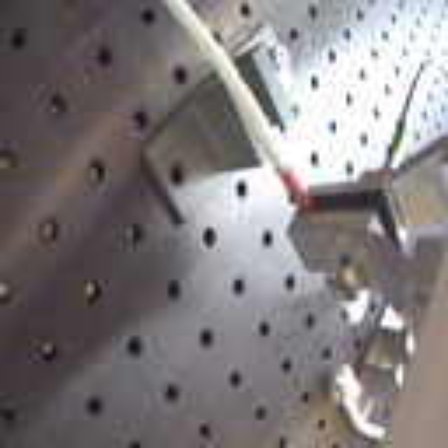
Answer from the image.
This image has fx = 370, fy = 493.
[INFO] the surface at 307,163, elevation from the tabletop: 0.0 centimeters
